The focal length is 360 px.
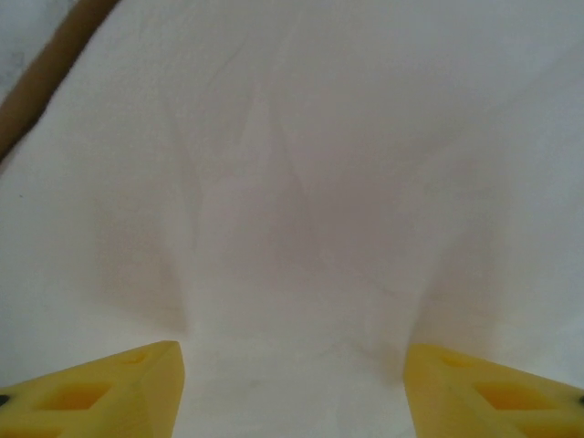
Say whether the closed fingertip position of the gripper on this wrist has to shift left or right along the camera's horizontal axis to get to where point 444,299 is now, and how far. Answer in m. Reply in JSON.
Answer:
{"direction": "right", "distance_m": 0.036}

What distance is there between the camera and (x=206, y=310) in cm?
9.3

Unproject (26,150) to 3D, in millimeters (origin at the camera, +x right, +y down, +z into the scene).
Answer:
(-64, -17, 86)

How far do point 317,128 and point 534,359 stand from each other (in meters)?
0.079

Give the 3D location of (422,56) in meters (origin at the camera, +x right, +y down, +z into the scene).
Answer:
(0.025, -0.032, 0.069)

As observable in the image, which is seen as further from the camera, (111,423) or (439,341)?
(439,341)

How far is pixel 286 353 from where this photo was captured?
9.4 cm

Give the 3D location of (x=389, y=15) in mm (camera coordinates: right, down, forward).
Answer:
(18, -39, 67)

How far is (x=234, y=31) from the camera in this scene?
0.070 meters

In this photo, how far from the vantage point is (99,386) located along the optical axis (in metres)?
0.070

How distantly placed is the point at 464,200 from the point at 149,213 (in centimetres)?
7.2

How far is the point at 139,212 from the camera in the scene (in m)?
0.086

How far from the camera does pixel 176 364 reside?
0.292 ft

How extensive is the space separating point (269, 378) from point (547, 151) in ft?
0.280

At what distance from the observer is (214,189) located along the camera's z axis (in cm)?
8.1

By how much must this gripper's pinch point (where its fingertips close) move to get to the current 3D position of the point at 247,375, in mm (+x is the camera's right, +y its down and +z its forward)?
(-13, 6, 5)

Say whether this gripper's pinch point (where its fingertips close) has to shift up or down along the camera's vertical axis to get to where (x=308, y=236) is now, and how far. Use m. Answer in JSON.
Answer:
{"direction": "up", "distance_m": 0.033}

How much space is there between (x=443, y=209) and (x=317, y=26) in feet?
0.150

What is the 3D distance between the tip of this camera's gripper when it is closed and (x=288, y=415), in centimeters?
2.1

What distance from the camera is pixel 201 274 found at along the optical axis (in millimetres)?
89

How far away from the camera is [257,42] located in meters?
0.070

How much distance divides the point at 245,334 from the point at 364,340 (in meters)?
0.031

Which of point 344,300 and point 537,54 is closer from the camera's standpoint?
point 537,54

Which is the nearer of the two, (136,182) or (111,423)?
(111,423)
